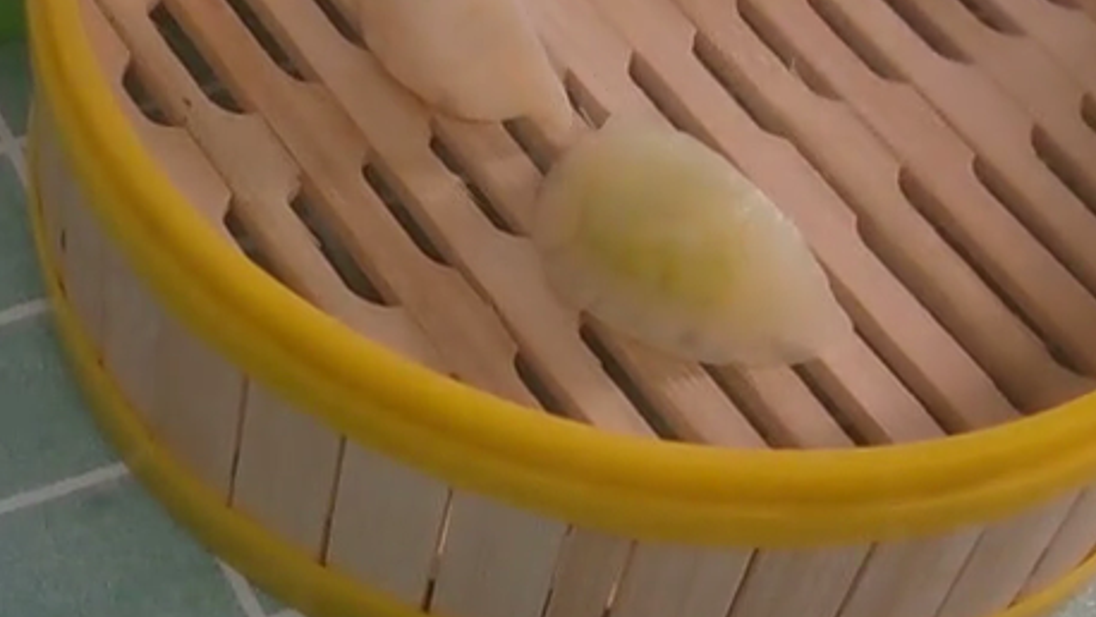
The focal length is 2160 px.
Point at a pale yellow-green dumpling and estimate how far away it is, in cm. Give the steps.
Position in the image: (673, 252)
Opposite edges: (549, 180), (846, 335)
Apparent span = √((846 − 549)² + (335 − 180)²) = 335 px
Physical span ≈ 5.7 cm
Depth = focal length × physical span ÷ apparent span = 2160 × 5.7 ÷ 335 = 36.8 cm
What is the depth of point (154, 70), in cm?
39.6
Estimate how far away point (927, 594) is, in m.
0.337
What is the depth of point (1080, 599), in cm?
37.9
